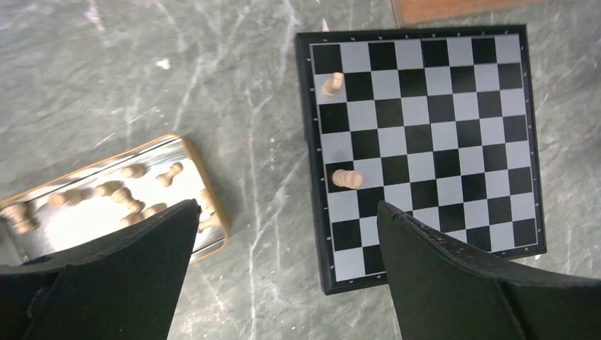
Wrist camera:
pixel <519, 256> distance from viewpoint: 0.367 meters
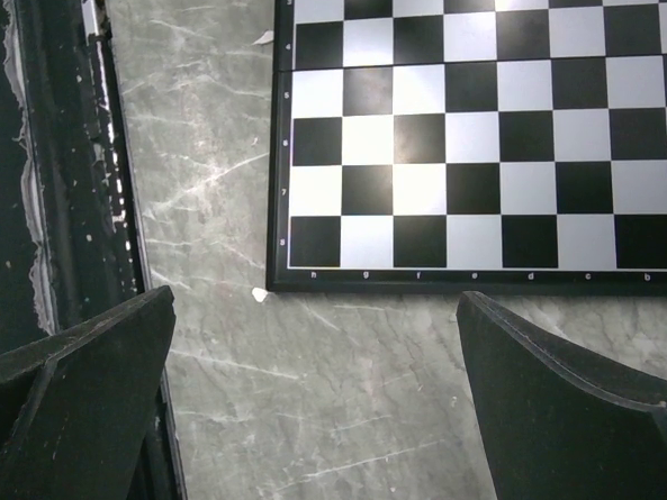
pixel <150, 467> distance from viewpoint: 0.312 meters
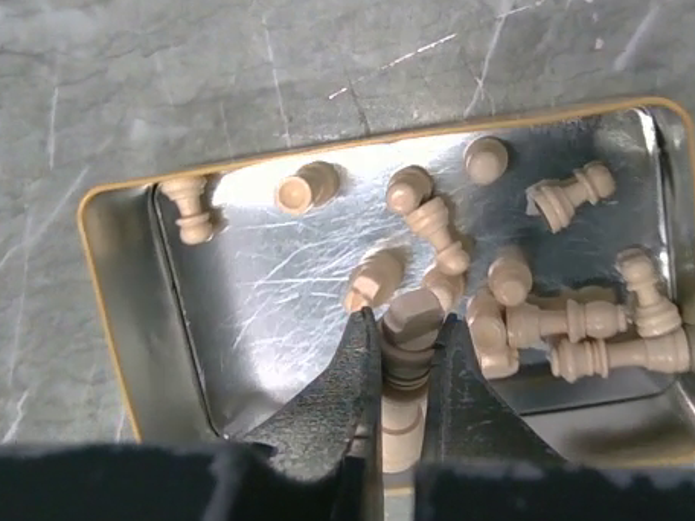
pixel <148, 171> distance from viewpoint: 0.266 meters
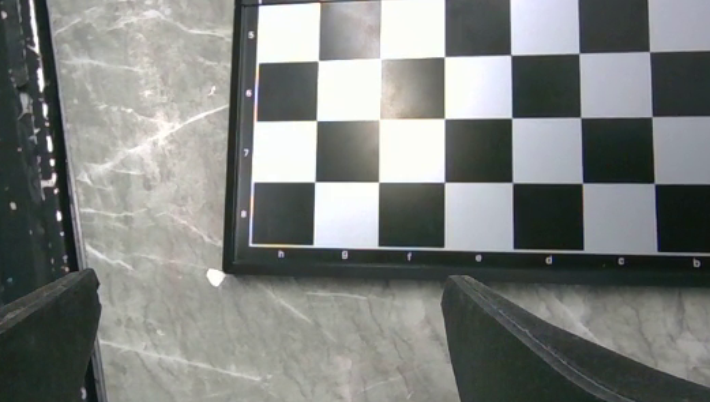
pixel <53, 360> distance from viewpoint: 0.115 meters
